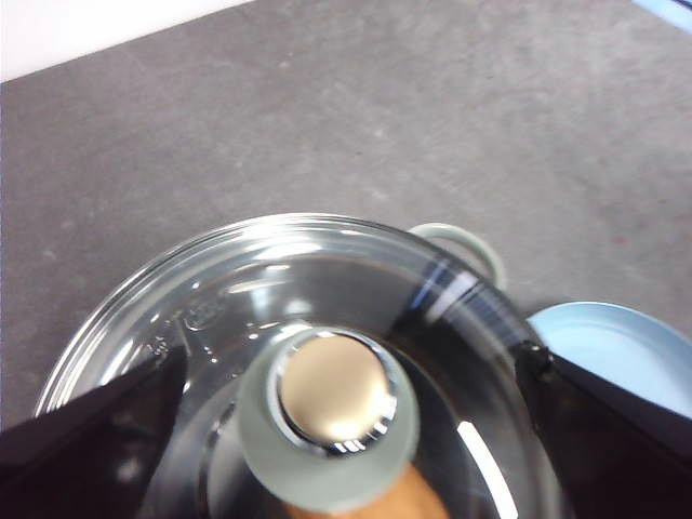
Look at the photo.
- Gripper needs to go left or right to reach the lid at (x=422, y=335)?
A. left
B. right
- B. right
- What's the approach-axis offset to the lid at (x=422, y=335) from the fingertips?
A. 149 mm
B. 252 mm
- A. 149 mm
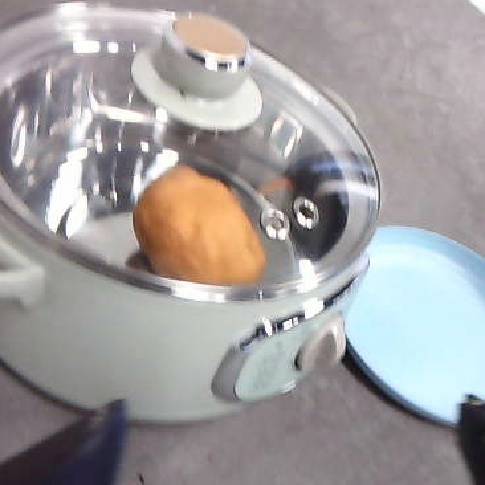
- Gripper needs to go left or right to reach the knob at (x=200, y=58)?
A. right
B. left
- B. left
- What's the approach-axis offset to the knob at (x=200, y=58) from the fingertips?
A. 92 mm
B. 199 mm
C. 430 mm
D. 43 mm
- B. 199 mm
